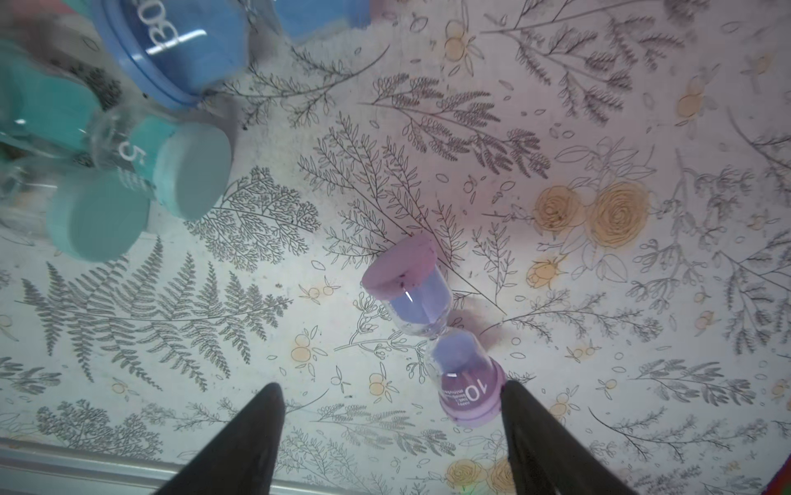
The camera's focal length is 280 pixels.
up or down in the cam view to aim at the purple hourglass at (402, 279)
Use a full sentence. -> Pointing the TCP at the purple hourglass at (402, 279) means moving it in the image up.
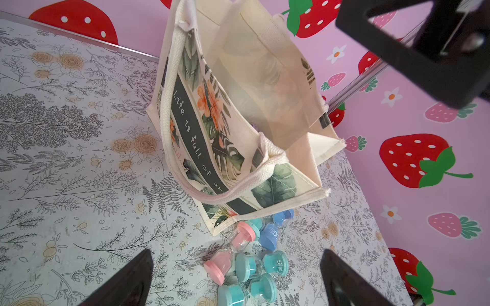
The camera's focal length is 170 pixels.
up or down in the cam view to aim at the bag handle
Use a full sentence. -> Pointing the TCP at the bag handle means moving it in the image up.
